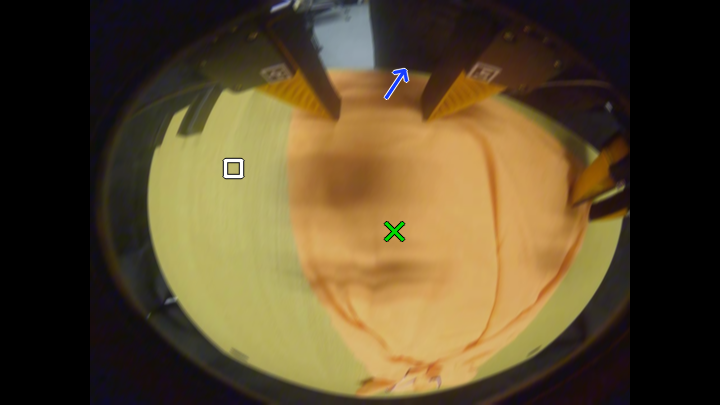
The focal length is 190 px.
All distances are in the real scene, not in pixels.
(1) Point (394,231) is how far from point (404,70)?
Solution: 16.0cm.
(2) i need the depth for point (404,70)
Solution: 12.3cm.
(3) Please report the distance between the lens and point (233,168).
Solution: 13.5cm.
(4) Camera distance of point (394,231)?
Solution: 12.3cm.
